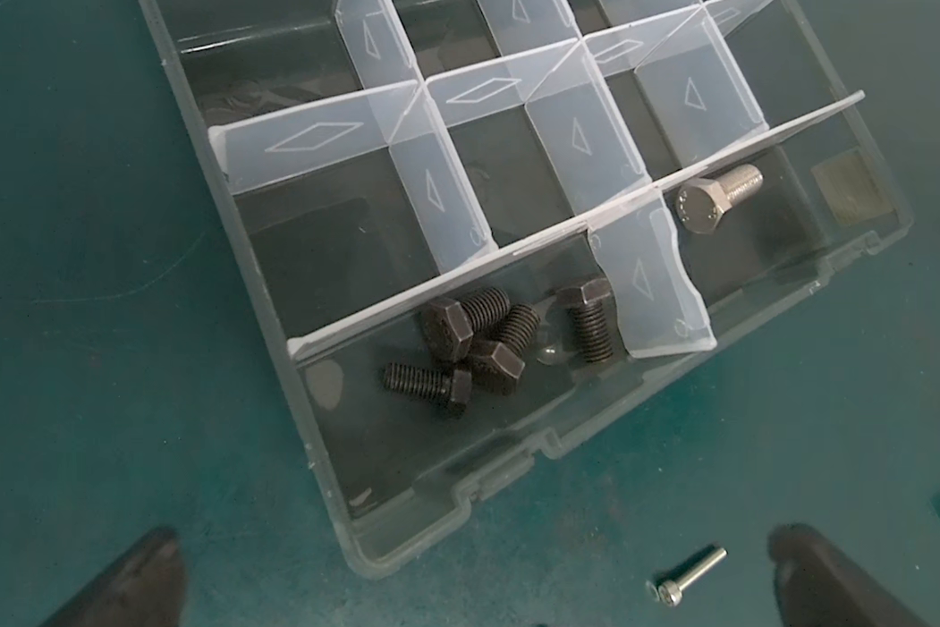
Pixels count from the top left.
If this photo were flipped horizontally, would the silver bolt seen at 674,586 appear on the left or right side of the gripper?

left

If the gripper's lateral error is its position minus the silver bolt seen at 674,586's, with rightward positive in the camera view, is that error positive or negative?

negative

